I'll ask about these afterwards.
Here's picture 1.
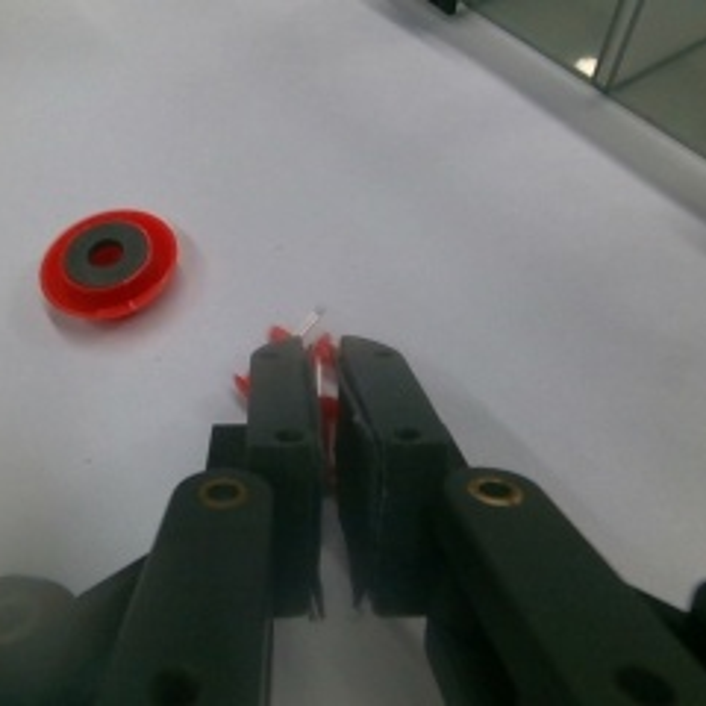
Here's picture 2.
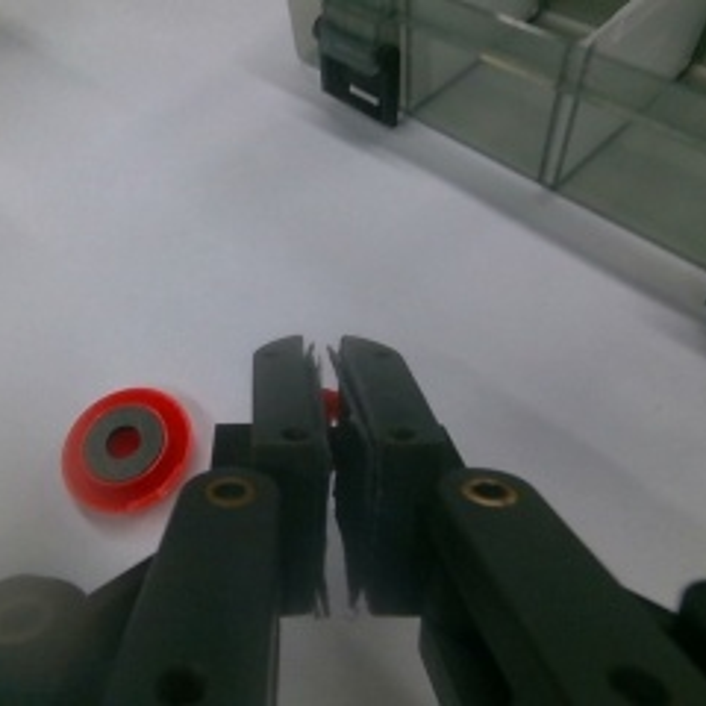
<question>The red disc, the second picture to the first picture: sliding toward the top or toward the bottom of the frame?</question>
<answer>Toward the top.</answer>
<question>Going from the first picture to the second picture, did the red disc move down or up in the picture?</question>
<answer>Down.</answer>
